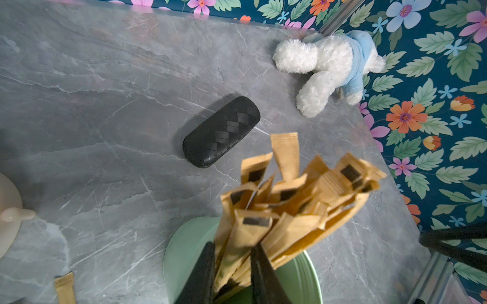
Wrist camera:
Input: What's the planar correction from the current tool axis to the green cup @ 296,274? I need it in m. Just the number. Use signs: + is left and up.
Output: [-0.049, -0.056]
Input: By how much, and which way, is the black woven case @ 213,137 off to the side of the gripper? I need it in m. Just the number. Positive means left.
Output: 0.033
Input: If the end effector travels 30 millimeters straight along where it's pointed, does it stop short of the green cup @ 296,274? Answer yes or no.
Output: no
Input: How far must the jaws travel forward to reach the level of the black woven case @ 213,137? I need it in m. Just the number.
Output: 0.182
